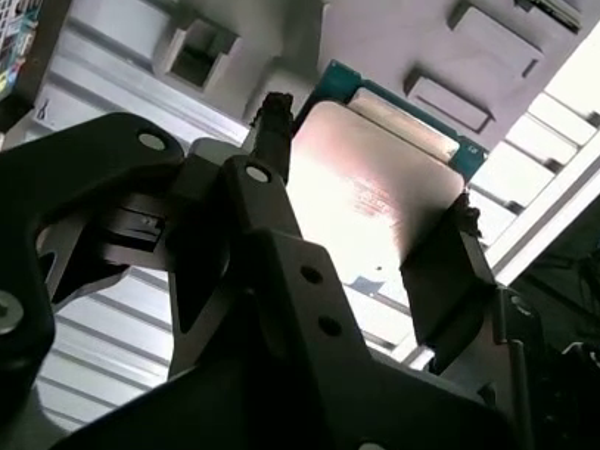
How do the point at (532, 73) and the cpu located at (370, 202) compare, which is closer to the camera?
the cpu located at (370, 202)

